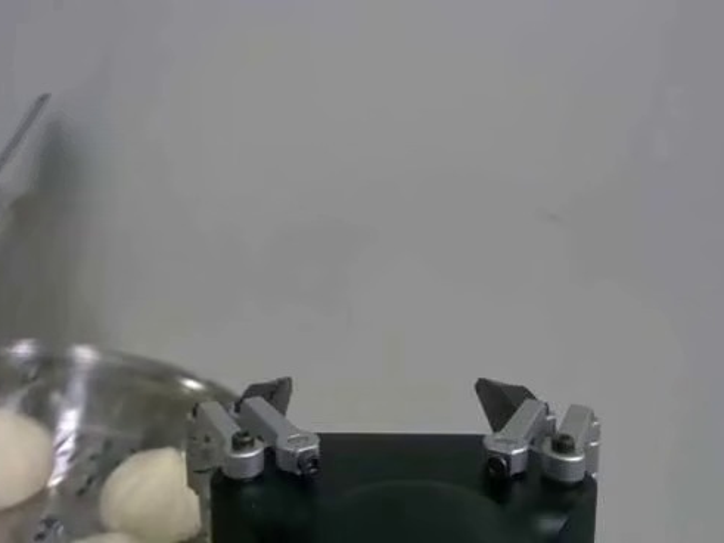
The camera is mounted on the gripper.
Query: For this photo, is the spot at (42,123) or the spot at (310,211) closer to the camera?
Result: spot at (310,211)
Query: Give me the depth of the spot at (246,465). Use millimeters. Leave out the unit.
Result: 143
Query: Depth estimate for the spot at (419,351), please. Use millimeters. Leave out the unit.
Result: 514
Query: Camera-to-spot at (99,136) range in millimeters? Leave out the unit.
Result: 994
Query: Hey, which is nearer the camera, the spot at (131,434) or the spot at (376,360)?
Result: spot at (131,434)
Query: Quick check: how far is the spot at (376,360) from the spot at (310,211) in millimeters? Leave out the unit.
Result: 221
